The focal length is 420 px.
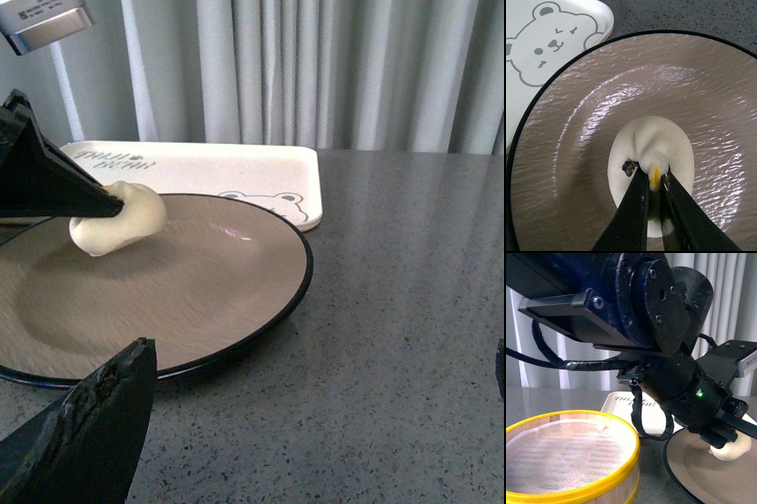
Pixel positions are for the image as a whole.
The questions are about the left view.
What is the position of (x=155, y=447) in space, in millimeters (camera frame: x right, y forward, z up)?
(-50, 222, -103)

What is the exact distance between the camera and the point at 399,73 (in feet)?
2.122

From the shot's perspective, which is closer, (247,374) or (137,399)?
(137,399)

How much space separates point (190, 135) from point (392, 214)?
42.2 centimetres

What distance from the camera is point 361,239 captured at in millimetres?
419

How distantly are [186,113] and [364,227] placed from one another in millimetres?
423

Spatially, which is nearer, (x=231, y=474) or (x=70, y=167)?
(x=231, y=474)

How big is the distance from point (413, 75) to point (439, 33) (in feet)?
0.231

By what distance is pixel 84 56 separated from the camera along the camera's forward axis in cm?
67.2

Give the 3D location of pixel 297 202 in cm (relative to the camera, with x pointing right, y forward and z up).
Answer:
(5.5, 49.5, 5.8)

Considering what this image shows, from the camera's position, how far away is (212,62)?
643mm

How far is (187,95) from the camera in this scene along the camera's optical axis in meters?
0.711

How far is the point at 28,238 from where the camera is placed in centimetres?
32.4

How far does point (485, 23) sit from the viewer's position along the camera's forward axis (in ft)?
1.931

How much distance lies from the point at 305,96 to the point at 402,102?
167 millimetres

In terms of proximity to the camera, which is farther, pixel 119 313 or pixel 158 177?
pixel 158 177

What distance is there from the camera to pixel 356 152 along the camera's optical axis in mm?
691
